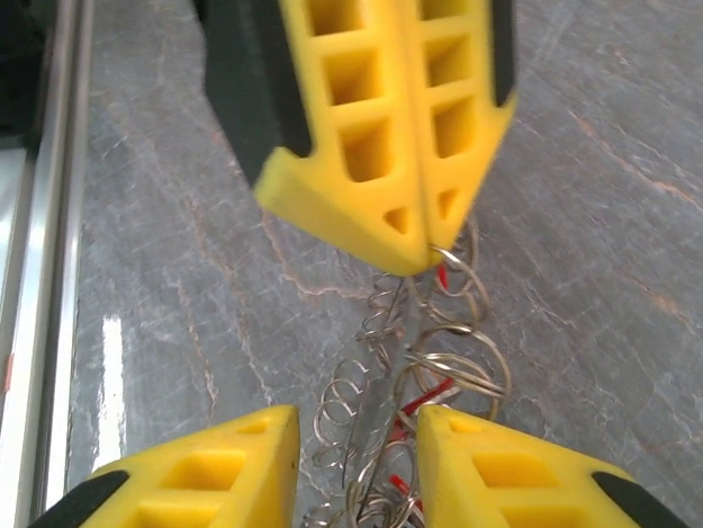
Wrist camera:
the depth at the spot at pixel (245, 16), in inches?
Answer: 2.5 inches
If you measured straight from the spot at pixel (210, 270) to the spot at pixel (245, 16) with a ruler, what would you get, in inches?
Answer: 8.6 inches
What depth would a depth sensor at the camera report for the spot at pixel (21, 441), in inches?
Answer: 8.4 inches
Can you see whether the spot at pixel (521, 36) or the spot at pixel (381, 340) is farther from the camera?
Answer: The spot at pixel (521, 36)
If I'm looking through this camera, how far away is the spot at pixel (45, 459), in inches?
Answer: 8.3 inches
How much further away from here is the spot at pixel (107, 45) than the spot at pixel (210, 270), in inches?
Answer: 3.6 inches
What's the distance between the spot at pixel (521, 36) and the spot at pixel (381, 340), in inches?
Answer: 14.1 inches
